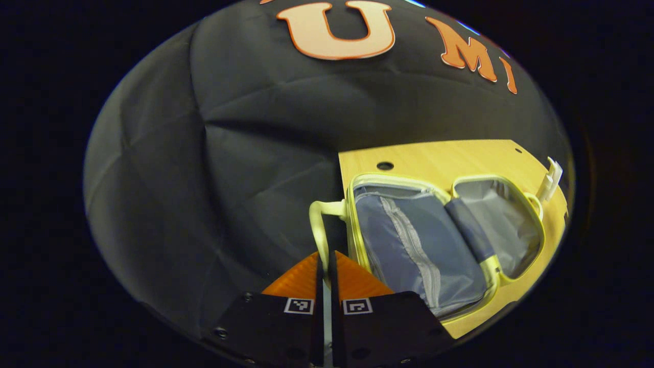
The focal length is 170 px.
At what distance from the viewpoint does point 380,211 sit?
0.679 feet

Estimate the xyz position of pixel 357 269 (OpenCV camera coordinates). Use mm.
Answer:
(23, 69, 106)

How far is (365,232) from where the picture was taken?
182 millimetres

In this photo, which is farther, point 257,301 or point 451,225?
point 451,225

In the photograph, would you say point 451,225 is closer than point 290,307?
No

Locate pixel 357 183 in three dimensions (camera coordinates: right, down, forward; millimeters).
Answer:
(43, -6, 220)

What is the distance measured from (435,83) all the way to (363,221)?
0.479 meters

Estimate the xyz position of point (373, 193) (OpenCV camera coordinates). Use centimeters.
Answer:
(6.7, 1.0, 22.2)

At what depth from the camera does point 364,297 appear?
71 millimetres

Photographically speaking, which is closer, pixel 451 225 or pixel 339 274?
pixel 339 274

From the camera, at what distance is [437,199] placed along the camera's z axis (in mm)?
226

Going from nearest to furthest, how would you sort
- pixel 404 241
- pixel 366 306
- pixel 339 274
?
pixel 366 306, pixel 339 274, pixel 404 241

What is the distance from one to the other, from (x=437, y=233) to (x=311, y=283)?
18.0cm

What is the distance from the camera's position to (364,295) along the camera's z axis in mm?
73

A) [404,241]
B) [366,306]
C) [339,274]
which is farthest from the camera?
[404,241]

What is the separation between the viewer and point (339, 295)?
0.252 ft

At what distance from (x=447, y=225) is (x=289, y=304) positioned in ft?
0.743

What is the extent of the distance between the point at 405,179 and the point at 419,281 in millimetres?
171

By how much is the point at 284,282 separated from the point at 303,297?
20 mm

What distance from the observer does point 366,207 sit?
0.689 feet

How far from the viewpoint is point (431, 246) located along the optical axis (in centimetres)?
16.1

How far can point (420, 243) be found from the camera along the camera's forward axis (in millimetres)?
168

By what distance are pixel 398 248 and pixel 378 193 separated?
3.72 inches
